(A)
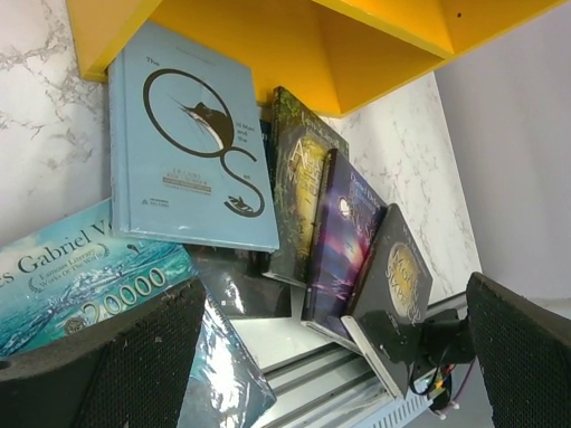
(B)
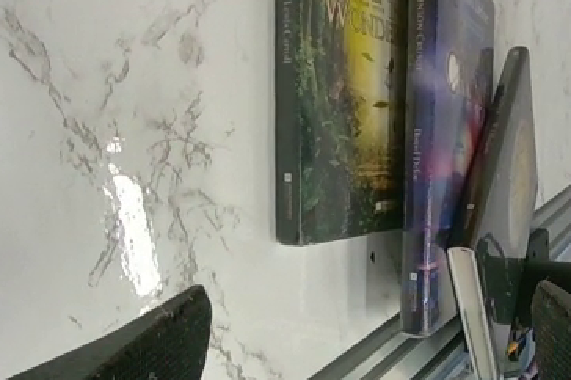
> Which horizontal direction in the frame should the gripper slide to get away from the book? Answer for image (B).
Left
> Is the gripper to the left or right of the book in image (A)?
Right
